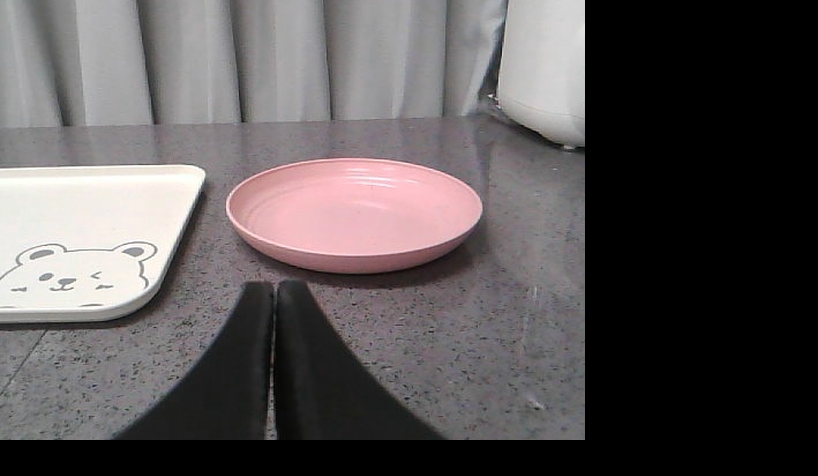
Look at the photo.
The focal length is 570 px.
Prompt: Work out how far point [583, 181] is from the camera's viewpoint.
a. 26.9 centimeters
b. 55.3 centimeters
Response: b

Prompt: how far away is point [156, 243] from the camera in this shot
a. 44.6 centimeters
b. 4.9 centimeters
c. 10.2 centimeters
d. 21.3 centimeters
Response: a

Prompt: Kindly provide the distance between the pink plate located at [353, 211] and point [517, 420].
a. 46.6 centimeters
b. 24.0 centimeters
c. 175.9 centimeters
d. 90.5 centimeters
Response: b

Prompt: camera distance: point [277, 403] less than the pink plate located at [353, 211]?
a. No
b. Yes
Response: b

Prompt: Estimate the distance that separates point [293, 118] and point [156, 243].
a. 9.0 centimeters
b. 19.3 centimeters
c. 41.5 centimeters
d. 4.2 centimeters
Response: c

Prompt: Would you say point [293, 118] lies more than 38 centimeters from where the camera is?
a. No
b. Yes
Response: b

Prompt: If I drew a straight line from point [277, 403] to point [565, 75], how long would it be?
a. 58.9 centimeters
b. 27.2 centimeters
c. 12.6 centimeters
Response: a

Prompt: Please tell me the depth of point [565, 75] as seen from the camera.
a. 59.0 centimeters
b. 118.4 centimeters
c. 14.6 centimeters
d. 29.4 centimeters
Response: a

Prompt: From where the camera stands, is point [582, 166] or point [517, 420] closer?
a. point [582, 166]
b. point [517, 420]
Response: b

